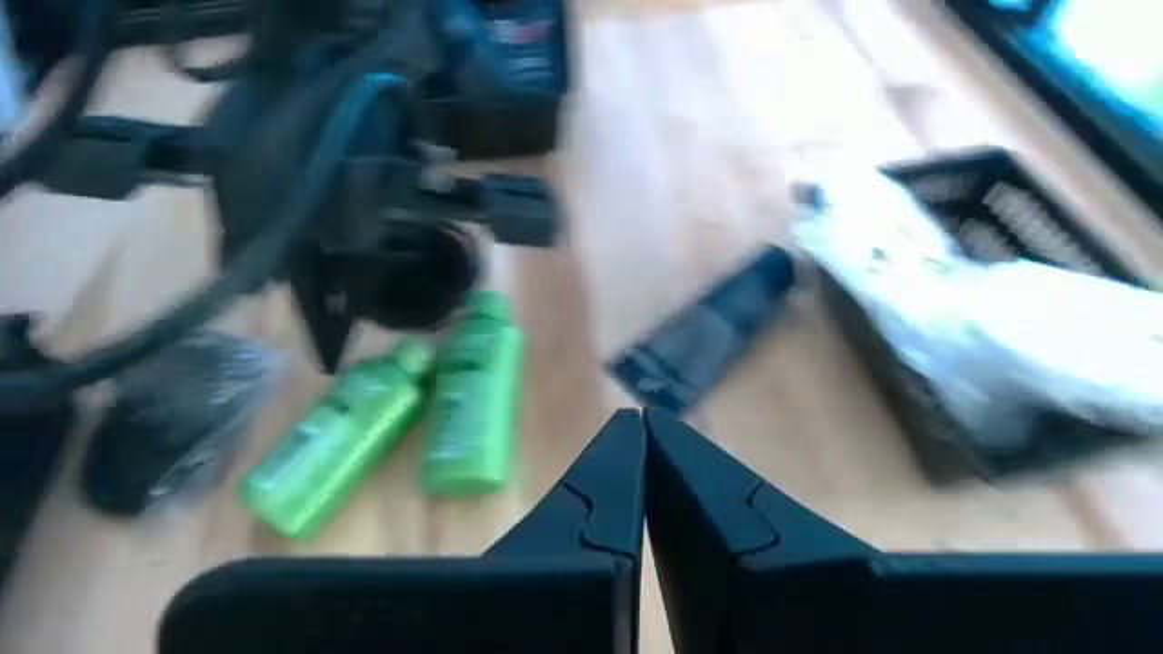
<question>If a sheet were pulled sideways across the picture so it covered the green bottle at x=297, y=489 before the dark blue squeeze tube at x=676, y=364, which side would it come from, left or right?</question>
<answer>Left</answer>
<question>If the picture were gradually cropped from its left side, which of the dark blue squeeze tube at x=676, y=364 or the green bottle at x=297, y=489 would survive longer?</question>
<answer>The dark blue squeeze tube</answer>
